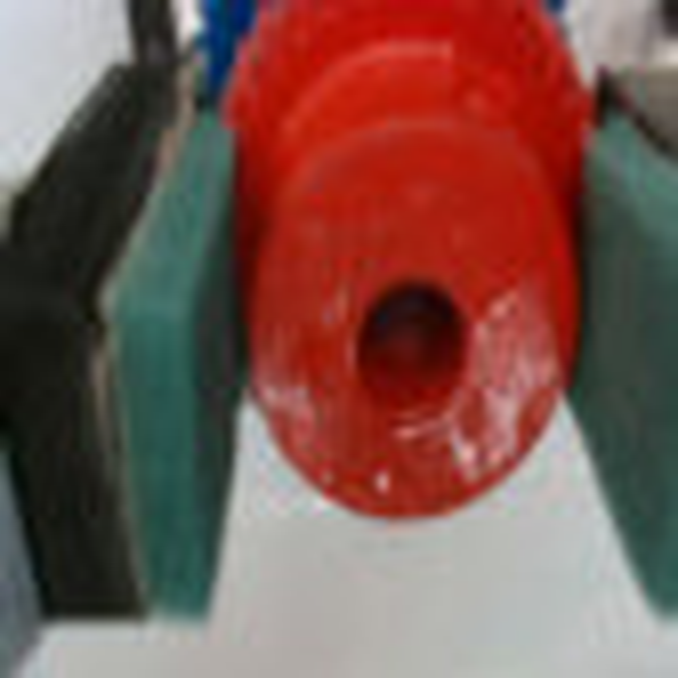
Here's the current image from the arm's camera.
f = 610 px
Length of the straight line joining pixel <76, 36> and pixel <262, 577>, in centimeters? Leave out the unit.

32.8

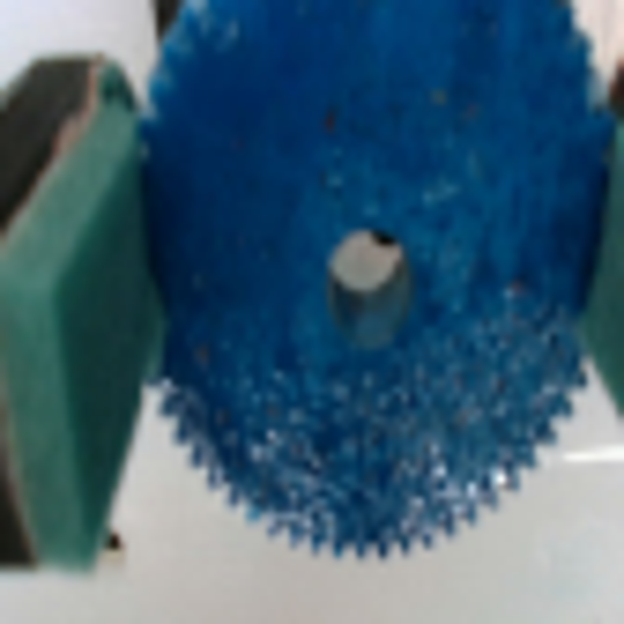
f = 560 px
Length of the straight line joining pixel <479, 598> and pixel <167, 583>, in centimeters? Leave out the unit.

21.2

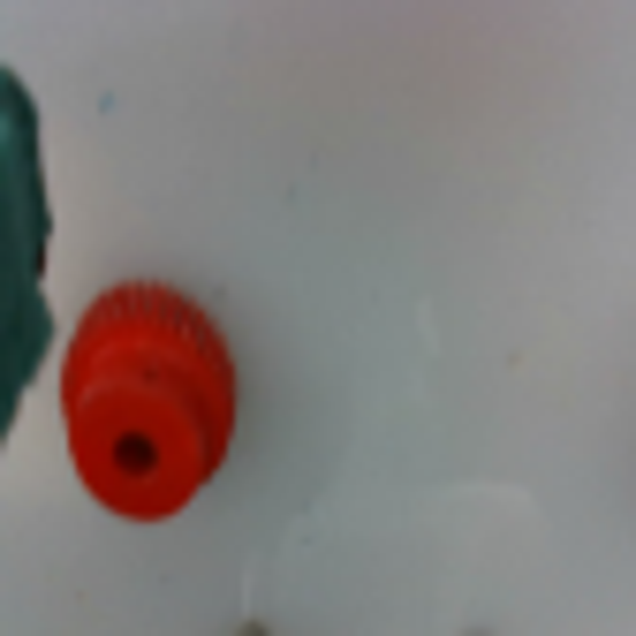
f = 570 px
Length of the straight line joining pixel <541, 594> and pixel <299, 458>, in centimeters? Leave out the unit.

17.2

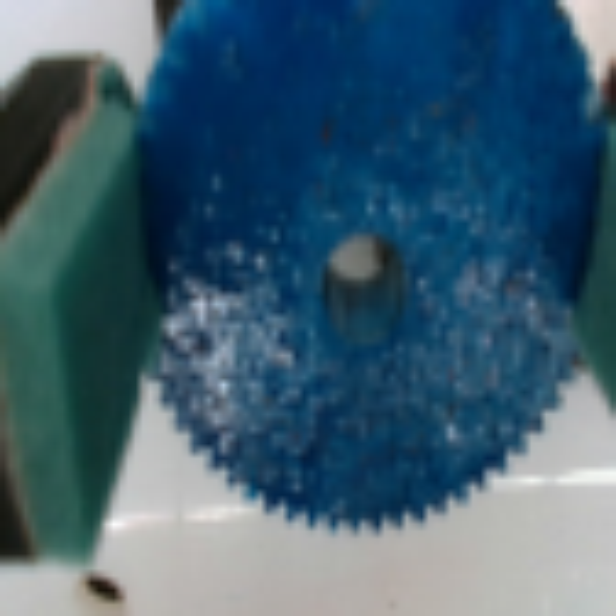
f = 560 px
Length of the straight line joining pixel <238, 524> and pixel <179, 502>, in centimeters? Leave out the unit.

4.1

